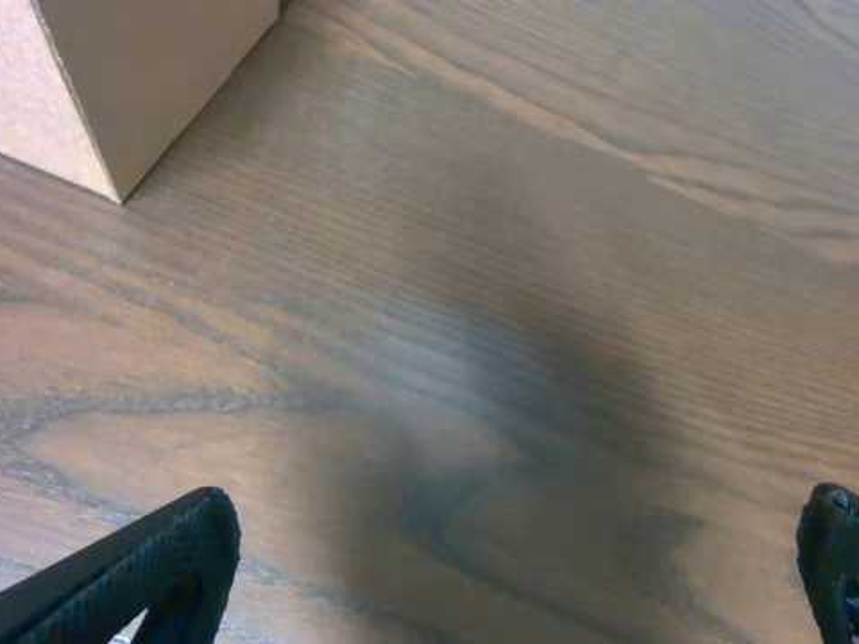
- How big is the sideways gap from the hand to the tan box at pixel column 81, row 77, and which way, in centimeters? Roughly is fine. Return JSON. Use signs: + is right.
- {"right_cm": -13}
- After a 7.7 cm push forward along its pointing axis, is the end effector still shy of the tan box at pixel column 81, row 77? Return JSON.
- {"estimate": true}
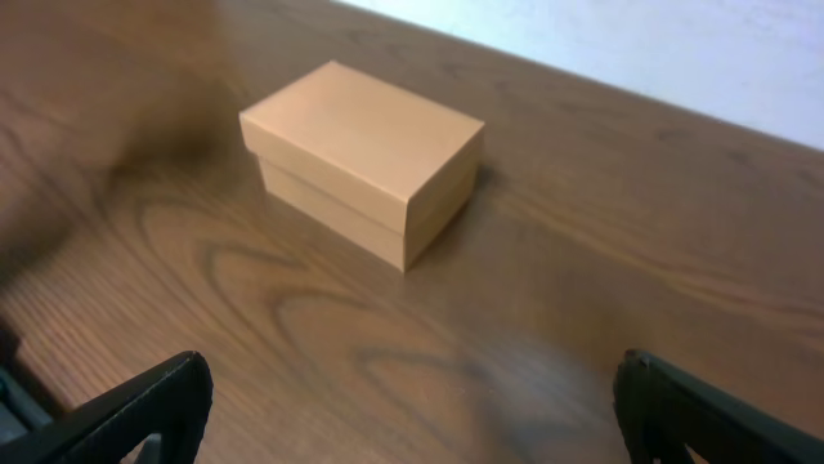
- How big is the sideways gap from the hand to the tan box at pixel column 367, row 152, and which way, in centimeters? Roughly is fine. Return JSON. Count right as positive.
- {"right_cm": -4}
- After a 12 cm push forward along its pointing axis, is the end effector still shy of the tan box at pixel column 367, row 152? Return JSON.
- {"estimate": true}
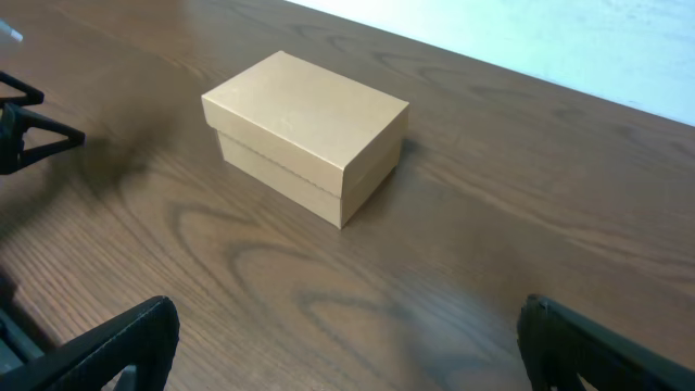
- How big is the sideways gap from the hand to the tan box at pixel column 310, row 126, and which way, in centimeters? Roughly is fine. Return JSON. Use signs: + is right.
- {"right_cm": -4}
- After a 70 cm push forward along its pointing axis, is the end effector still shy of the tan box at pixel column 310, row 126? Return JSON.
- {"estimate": false}
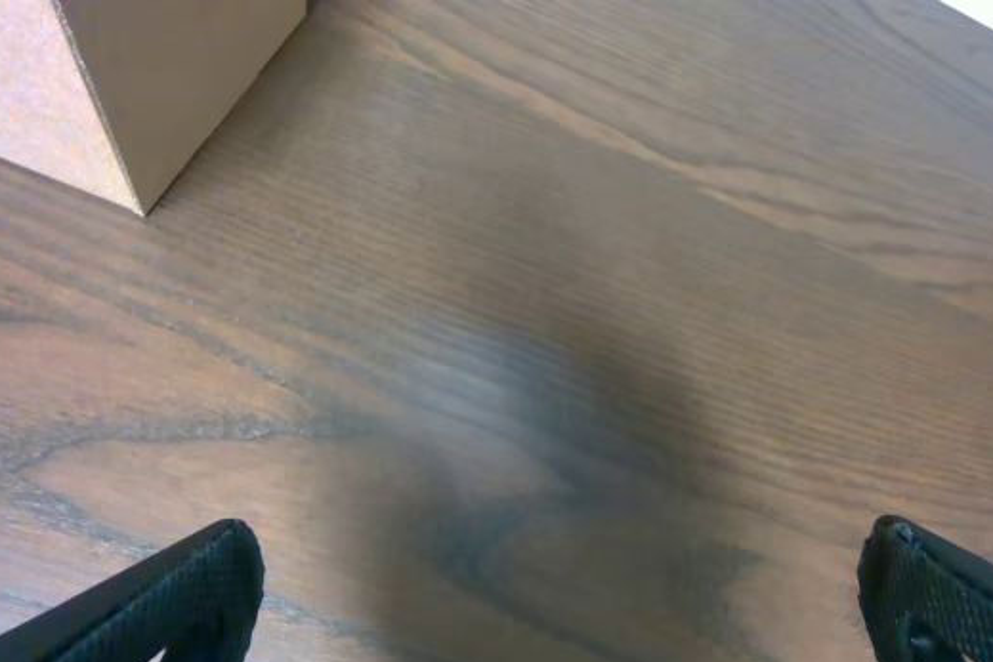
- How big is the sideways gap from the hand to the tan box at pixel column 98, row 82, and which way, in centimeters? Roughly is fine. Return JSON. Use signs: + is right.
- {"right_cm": -13}
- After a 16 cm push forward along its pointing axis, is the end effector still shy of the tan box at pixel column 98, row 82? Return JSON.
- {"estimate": false}
